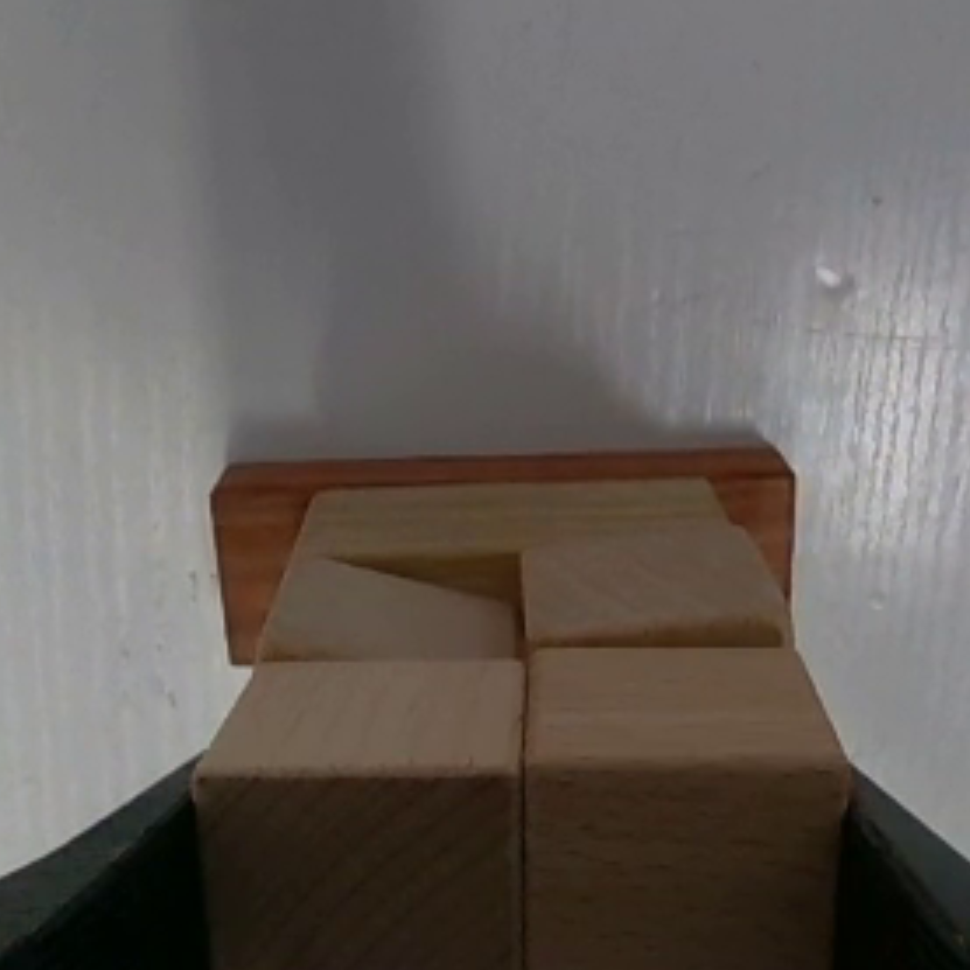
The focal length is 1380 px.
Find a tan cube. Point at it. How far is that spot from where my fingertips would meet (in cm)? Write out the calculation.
Where the fingertips would meet: at (528, 781), depth: about 14.9 cm
Tan cube: at (684, 768), depth: about 12.7 cm
Forward = object depth - fingertip depth = 12.7 - 14.9 = -2.2 cm
Right of the fingertips: about 1.5 cm
Down from the fingertips: about -0.4 cm
Distance = sqrt(forward^2 + right^2 + down^2) = sqrt((-2.2)^2 + 1.5^2 + (-0.4)^2) = 2.7 cm
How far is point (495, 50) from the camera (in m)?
0.196
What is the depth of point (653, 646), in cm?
15.5
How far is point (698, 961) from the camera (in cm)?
13.3
